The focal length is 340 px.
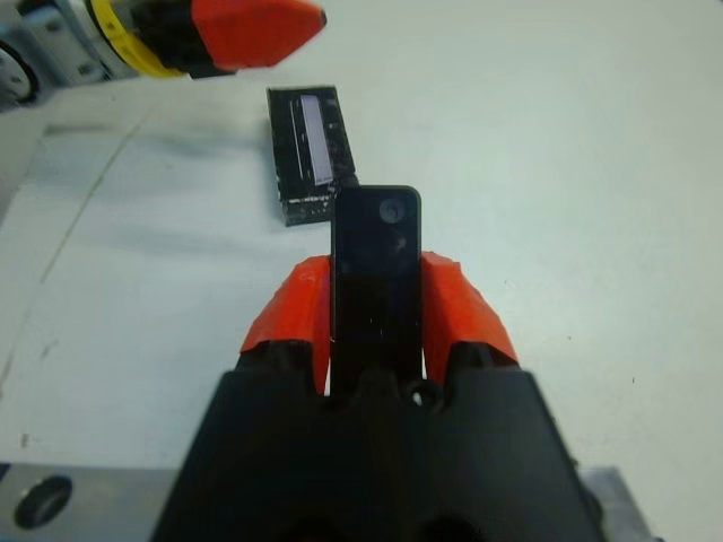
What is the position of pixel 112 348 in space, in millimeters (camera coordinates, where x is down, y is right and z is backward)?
(33, -153, -196)

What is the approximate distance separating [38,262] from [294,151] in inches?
7.24

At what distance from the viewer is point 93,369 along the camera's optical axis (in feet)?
0.625

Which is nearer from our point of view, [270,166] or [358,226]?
[358,226]

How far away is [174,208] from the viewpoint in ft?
0.791

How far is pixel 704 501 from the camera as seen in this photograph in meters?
0.179

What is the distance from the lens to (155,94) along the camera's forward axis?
0.957 ft

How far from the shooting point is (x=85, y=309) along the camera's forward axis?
0.206m

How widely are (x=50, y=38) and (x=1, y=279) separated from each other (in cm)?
14.9

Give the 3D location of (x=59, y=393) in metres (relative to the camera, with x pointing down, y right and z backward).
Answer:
(0.056, -0.174, -0.184)

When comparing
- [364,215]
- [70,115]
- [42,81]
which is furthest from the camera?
[70,115]

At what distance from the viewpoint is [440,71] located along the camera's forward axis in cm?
32.4

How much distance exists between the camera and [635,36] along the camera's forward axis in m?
0.369

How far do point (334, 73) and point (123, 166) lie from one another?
0.198 m

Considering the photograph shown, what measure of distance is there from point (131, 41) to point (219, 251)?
12.1cm

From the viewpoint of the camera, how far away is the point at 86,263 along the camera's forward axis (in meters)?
0.219

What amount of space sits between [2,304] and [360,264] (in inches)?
9.73

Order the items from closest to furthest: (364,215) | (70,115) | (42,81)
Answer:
(364,215), (42,81), (70,115)

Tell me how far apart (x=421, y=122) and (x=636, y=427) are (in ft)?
0.888

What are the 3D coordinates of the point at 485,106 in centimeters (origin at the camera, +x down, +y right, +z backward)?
(-16.9, 10.2, -30.5)

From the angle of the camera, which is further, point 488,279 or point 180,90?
point 180,90

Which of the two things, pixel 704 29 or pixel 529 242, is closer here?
pixel 529 242

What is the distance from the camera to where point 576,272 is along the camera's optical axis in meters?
0.236
